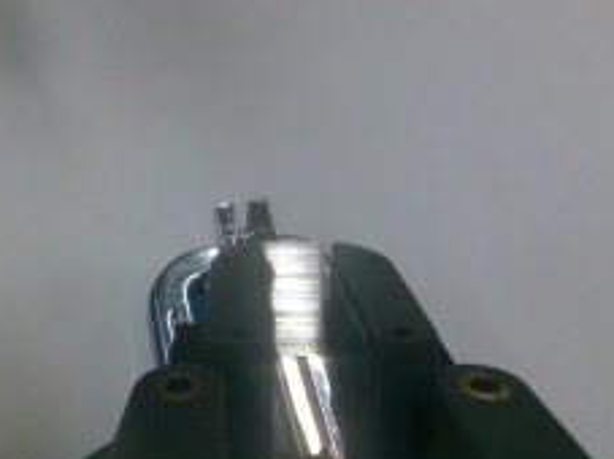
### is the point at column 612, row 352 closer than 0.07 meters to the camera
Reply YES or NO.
NO

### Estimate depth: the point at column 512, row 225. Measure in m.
Depth: 0.208 meters.

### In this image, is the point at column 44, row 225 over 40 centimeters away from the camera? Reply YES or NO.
NO

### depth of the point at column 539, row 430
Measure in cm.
Maybe 6.3 centimeters.

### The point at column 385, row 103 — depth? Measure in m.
Estimated at 0.238 meters.

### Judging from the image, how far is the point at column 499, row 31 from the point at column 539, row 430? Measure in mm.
Around 242 millimeters, point to point.

